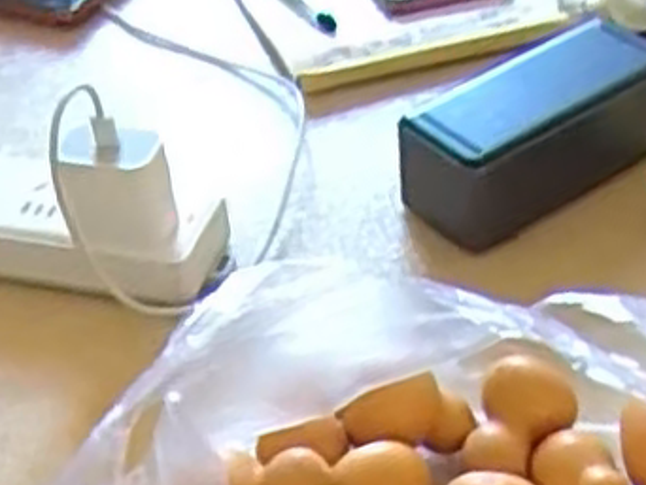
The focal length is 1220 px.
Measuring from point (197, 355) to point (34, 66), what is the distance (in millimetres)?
376

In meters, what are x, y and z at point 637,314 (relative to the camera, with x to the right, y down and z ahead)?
(0.096, 0.022, 0.372)

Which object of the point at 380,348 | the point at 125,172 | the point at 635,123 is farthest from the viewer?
the point at 635,123

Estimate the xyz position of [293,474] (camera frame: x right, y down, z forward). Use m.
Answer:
(-0.009, 0.075, 0.397)

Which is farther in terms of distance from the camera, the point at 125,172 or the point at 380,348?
the point at 125,172

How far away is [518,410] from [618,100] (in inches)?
6.73

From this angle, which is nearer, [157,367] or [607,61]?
[157,367]

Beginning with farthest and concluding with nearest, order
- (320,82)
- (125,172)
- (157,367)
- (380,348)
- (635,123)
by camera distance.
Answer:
(320,82) > (635,123) > (125,172) > (380,348) > (157,367)

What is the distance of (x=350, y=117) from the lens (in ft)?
2.089

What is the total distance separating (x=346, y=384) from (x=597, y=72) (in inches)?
9.03

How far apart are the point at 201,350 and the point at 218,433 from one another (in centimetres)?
5.6

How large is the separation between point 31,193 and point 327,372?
208mm

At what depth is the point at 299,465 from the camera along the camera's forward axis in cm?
39.9

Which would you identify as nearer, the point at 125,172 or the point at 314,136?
the point at 125,172

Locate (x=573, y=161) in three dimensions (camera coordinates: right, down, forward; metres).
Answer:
(0.112, -0.036, 0.540)

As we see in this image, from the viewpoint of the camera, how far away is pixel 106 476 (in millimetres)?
354

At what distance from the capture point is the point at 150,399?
0.351 m

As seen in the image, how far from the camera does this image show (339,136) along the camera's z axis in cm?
64.3

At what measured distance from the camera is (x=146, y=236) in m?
0.504

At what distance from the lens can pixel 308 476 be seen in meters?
0.398

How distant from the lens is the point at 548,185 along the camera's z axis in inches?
21.39

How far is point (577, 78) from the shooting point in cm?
54.5

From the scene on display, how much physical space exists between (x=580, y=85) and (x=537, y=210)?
5.9cm
